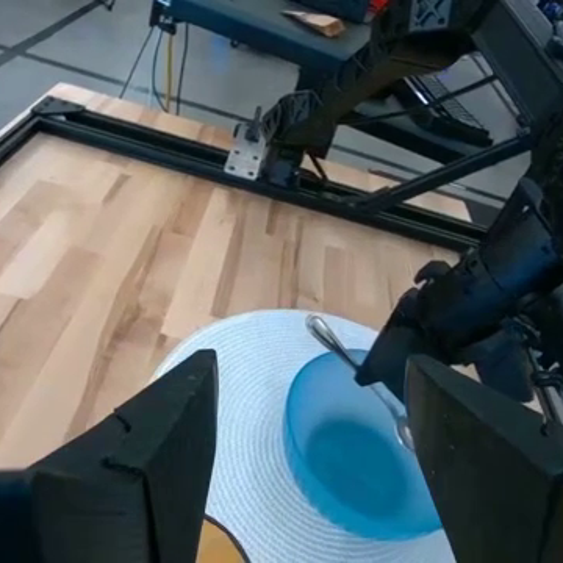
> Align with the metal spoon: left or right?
Right.
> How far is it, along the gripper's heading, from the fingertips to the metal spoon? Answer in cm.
33.5 centimeters.
